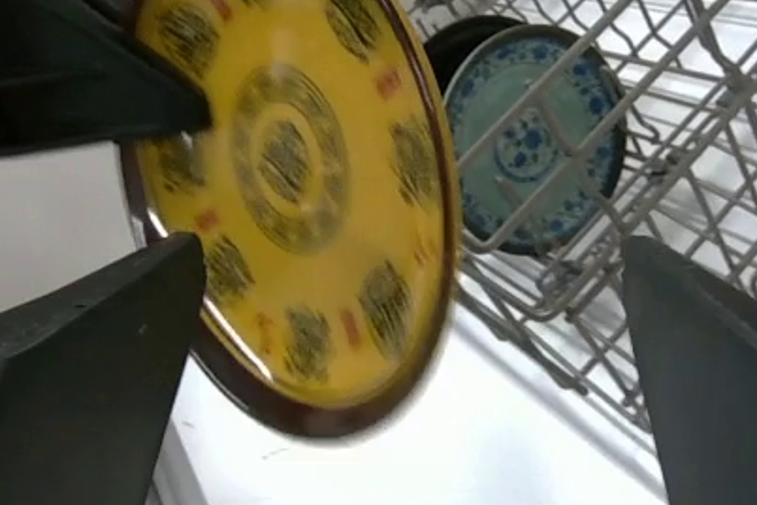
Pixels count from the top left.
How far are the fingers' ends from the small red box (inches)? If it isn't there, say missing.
missing
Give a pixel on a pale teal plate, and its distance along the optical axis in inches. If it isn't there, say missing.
(x=535, y=134), 19.1 in
